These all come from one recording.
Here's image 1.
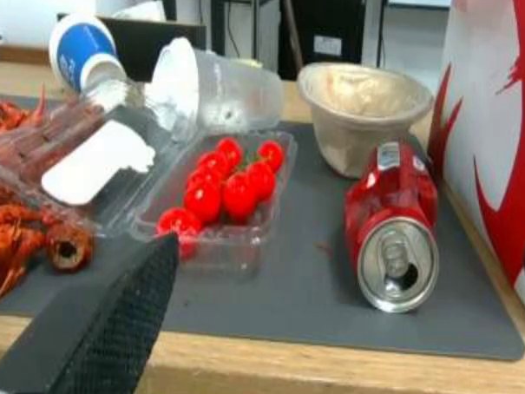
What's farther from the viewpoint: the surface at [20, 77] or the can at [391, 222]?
In this photo, of the surface at [20, 77] and the can at [391, 222], the more distant one is the surface at [20, 77].
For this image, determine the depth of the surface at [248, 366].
Judging by eye, the surface at [248, 366] is 24.1 centimeters from the camera.
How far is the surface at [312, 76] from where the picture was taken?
The camera's distance to the surface at [312, 76] comes out to 53.2 centimeters.
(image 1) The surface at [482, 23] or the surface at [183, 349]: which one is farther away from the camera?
Checking the surface at [482, 23] against the surface at [183, 349], the farther from the camera turns out to be the surface at [482, 23].
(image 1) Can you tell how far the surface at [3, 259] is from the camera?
Relative to the camera, the surface at [3, 259] sits at a depth of 28.8 centimeters.
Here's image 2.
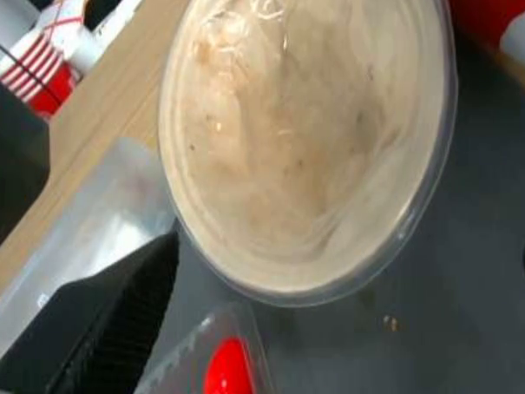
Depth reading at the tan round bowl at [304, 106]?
The image puts the tan round bowl at [304, 106] at a depth of 27.1 centimeters.
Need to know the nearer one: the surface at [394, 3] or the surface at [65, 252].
Between the surface at [394, 3] and the surface at [65, 252], the one closer to the camera is the surface at [394, 3].
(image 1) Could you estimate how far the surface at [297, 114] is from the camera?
The image puts the surface at [297, 114] at a depth of 66.0 centimeters.
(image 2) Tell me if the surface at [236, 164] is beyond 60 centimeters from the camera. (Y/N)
N.
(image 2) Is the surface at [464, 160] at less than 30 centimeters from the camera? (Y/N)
Y.
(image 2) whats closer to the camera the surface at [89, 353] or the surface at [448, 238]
The nearer to the camera, of the surface at [89, 353] and the surface at [448, 238], is the surface at [89, 353].
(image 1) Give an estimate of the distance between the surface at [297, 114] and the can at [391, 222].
The distance of the surface at [297, 114] from the can at [391, 222] is about 41.5 centimeters.
